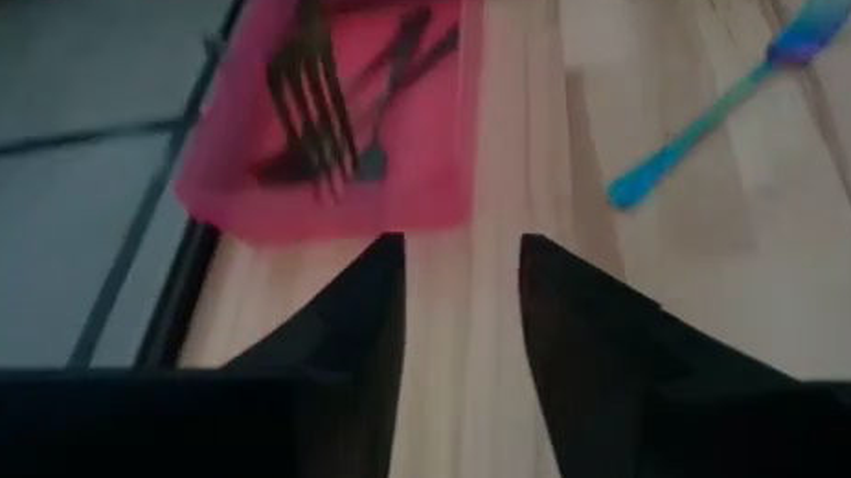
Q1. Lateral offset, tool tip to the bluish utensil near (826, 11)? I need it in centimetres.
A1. Right by 24.5cm.

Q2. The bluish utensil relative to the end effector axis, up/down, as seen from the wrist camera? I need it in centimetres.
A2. Up by 1.8cm.

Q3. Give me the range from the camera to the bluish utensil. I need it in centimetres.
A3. Around 37.4cm.

